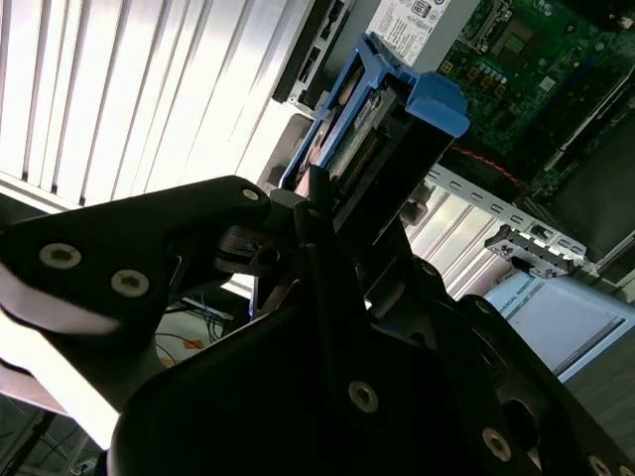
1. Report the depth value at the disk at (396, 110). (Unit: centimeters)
About 12.7 centimeters.
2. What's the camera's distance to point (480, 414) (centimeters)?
About 7.4 centimeters.
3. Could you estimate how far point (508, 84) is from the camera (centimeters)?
About 42.4 centimeters.
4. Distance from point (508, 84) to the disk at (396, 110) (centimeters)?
About 37.1 centimeters.
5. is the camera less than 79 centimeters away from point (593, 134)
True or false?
True.
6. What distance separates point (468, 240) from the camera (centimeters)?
About 54.9 centimeters.
